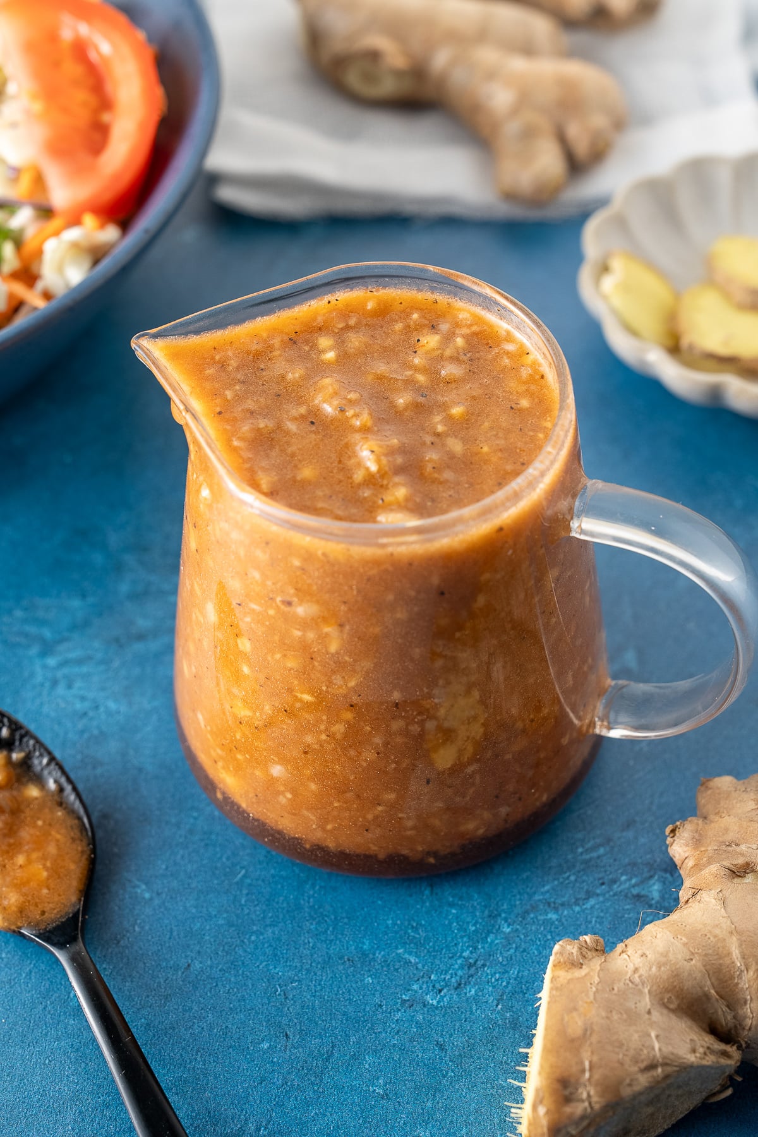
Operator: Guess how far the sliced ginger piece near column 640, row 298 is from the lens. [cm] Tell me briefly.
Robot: Close to 40.4 cm.
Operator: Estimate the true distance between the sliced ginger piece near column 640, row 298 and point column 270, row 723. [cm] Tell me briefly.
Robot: roughly 16.4 cm
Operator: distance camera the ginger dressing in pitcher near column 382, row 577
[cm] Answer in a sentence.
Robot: The camera is 27.1 cm from the ginger dressing in pitcher near column 382, row 577.
